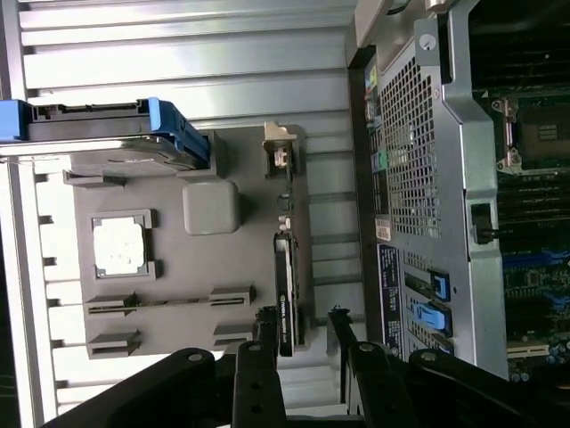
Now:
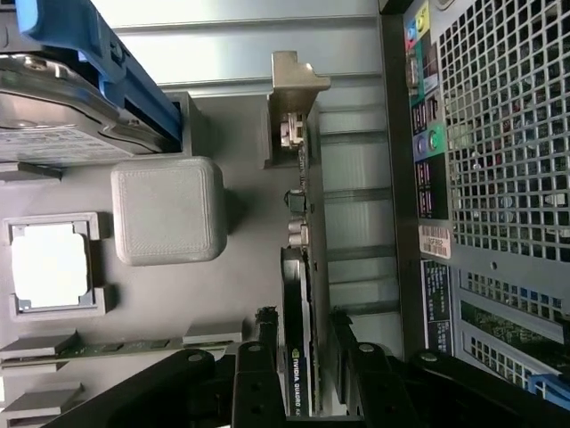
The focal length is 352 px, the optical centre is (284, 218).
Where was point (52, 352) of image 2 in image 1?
[121, 304]
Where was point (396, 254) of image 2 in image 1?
[359, 239]
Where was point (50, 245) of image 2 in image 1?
[118, 231]
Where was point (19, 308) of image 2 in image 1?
[97, 275]
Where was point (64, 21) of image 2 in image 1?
[167, 122]
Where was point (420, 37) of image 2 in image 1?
[373, 88]
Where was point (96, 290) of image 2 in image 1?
[149, 263]
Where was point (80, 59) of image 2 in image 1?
[170, 135]
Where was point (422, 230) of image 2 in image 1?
[377, 222]
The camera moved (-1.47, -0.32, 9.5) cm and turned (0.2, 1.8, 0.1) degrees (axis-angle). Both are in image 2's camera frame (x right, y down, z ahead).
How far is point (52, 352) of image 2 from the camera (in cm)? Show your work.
In image 1: (121, 304)
Lens distortion: small
With the camera's turn undone = (121, 304) rotated by (-0.2, -1.8, -0.1) degrees = (107, 307)
Parallax in x = 107 - 52 = 55 px
Pixels from centre = 107 - 284 = -177 px
Depth = (focal length * move right - pixels from centre * move ahead) / parallax = (352 * (-1.47) - (-177) * 9.5) / 55 = (-517.44 - (-1681.5)) / 55 = 1164.06 / 55 = 21.2 cm
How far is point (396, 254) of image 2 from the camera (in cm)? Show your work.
In image 1: (359, 239)
Lens distortion: small
With the camera's turn undone = (359, 239) rotated by (-0.2, -1.8, -0.1) degrees = (348, 240)
Parallax in x = 348 - 396 = -48 px
Pixels from centre = 348 - 284 = 64 px
Depth = (focal length * move right - pixels from centre * move ahead) / parallax = (352 * (-1.47) - 64 * 9.5) / (-48) = (-517.44 - 608) / (-48) = -1125.44 / (-48) = 23.4 cm
